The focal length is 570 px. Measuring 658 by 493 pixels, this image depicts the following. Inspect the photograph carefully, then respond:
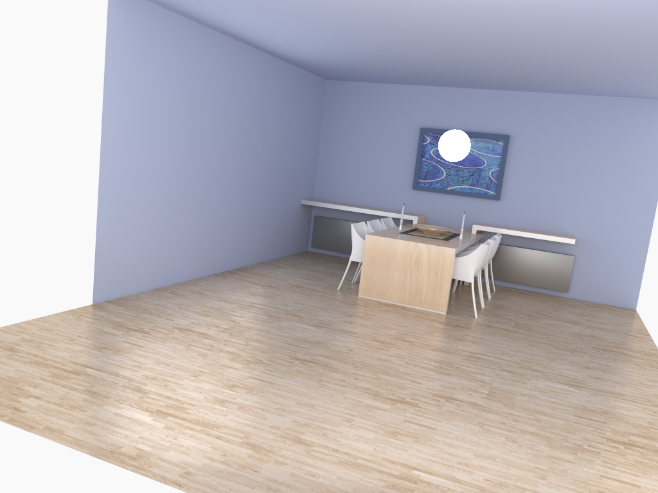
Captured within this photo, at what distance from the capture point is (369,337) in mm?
4987

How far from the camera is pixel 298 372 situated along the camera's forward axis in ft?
13.1

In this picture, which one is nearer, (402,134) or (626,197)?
(626,197)

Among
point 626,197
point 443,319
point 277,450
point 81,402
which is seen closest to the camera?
point 277,450

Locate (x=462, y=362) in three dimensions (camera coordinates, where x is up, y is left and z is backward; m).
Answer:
(-0.94, -1.08, -4.60)

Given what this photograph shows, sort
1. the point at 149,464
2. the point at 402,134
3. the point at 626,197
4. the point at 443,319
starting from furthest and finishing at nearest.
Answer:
the point at 402,134 → the point at 626,197 → the point at 443,319 → the point at 149,464

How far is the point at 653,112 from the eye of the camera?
7194mm

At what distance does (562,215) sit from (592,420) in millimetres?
4501

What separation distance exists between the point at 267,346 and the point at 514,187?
16.0 ft

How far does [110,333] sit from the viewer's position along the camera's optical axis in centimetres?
435

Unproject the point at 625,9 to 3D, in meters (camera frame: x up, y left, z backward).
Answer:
(1.58, -1.98, -3.80)

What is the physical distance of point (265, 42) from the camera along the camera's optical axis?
6.37 m

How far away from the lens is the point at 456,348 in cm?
496

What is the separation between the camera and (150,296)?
550 centimetres

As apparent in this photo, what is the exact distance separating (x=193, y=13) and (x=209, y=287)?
8.97 feet

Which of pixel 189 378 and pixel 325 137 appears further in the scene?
pixel 325 137

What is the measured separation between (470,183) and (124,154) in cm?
484

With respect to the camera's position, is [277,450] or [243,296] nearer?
[277,450]

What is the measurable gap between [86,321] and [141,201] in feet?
4.37

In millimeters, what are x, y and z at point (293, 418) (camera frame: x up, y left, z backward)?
(-995, 202, -3285)

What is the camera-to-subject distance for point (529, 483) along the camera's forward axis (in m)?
2.87

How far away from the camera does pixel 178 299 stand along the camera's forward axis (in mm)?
5504

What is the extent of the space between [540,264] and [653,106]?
2427mm
